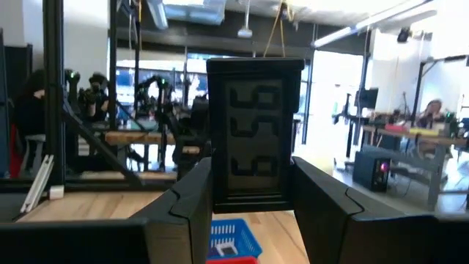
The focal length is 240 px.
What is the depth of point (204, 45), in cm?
422.8
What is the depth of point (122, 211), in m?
0.586
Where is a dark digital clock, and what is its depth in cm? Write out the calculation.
Pixel: (253, 83)
Endpoints: (255, 59), (255, 196)
Span in the image = 196 - 59 = 137 px
True span ≈ 5.4 cm
Distance = focal length × true span / span in the image = 240 × 5.4 / 137 = 9.5 cm
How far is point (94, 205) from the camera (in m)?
0.606
